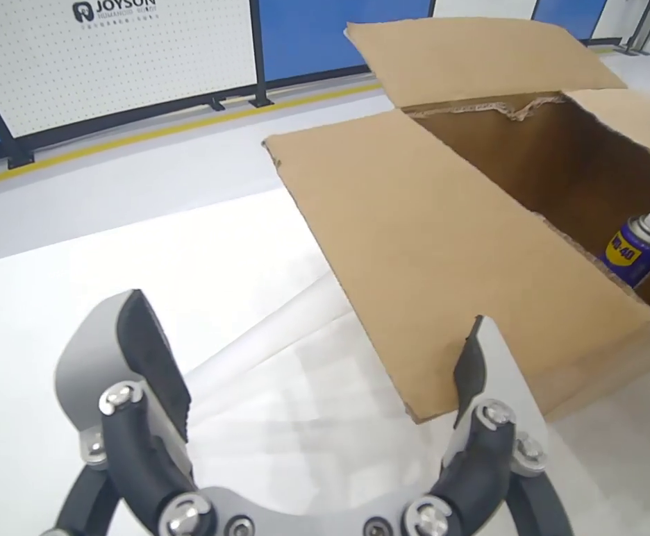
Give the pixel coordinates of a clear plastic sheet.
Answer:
(271,343)

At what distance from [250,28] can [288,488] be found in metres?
2.400

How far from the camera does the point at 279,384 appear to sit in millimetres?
275

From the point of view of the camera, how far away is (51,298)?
326 mm

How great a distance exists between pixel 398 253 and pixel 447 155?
8.4 cm

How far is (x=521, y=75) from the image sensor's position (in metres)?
0.338

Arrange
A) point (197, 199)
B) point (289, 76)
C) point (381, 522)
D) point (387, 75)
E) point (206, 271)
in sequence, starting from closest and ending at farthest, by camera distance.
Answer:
point (381, 522) < point (387, 75) < point (206, 271) < point (197, 199) < point (289, 76)

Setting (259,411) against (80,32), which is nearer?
(259,411)

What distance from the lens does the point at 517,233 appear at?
7.01 inches

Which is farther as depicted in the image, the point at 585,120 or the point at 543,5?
the point at 543,5

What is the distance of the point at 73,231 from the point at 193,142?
0.860 m

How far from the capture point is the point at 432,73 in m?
0.313

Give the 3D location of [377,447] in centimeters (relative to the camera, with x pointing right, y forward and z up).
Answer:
(4.0, 24.0, -13.6)

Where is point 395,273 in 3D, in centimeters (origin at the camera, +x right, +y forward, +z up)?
(3.6, 17.4, -0.3)

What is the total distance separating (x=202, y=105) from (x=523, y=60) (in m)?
2.195

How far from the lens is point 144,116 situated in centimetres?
195.6

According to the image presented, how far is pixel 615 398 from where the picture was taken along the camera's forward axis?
0.879 feet

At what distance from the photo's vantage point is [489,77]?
32.5 cm
